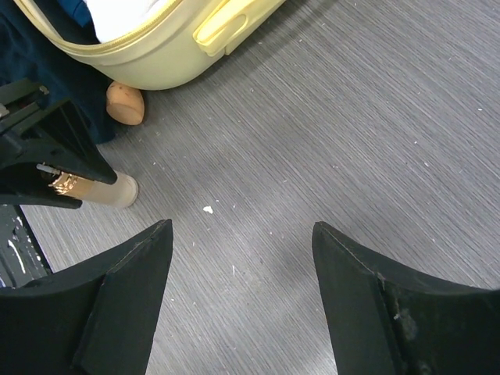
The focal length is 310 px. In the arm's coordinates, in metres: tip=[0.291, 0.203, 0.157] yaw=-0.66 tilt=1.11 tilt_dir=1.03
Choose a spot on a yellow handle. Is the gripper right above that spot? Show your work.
Yellow handle: at (237, 17)
Spot straight below the gripper: (279, 242)
Offset right in the picture ~ -0.018 m
Offset up in the picture ~ 0.176 m
Picture right, in the arm's axes = (cos(yaw), sin(yaw)) = (cos(-0.66), sin(-0.66)) = (0.790, -0.613)
Picture up, in the arm's axes = (-sin(yaw), cos(yaw)) = (0.613, 0.790)
Move = offset right * picture right + offset up * picture up = -0.018 * (0.790, -0.613) + 0.176 * (0.613, 0.790) = (0.094, 0.150) m
Target = tip + move = (0.291, 0.203) + (0.094, 0.150) = (0.385, 0.353) m
Length of the move = sqrt(0.094**2 + 0.150**2) = 0.177 m
Lined up (within 0.02 m)? 0.177 >= 0.02, so no
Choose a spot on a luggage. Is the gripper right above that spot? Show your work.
Luggage: at (190, 33)
Spot straight below the gripper: (279, 242)
Offset right in the picture ~ -0.055 m
Offset up in the picture ~ 0.161 m
Picture right, in the arm's axes = (cos(yaw), sin(yaw)) = (cos(-0.66), sin(-0.66)) = (0.790, -0.613)
Picture up, in the arm's axes = (-sin(yaw), cos(yaw)) = (0.613, 0.790)
Move = offset right * picture right + offset up * picture up = -0.055 * (0.790, -0.613) + 0.161 * (0.613, 0.790) = (0.055, 0.161) m
Target = tip + move = (0.291, 0.203) + (0.055, 0.161) = (0.346, 0.364) m
Length of the move = sqrt(0.055**2 + 0.161**2) = 0.170 m
Lined up (within 0.02 m)? 0.170 >= 0.02, so no
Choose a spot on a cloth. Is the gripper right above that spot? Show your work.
Cloth: at (28, 56)
Spot straight below the gripper: (279, 242)
Offset right in the picture ~ -0.219 m
Offset up in the picture ~ 0.170 m
Picture right, in the arm's axes = (cos(yaw), sin(yaw)) = (cos(-0.66), sin(-0.66)) = (0.790, -0.613)
Picture up, in the arm's axes = (-sin(yaw), cos(yaw)) = (0.613, 0.790)
Move = offset right * picture right + offset up * picture up = -0.219 * (0.790, -0.613) + 0.170 * (0.613, 0.790) = (-0.069, 0.269) m
Target = tip + move = (0.291, 0.203) + (-0.069, 0.269) = (0.222, 0.472) m
Length of the move = sqrt((-0.069)**2 + 0.269**2) = 0.278 m
Lined up (within 0.02 m)? 0.278 >= 0.02, so no
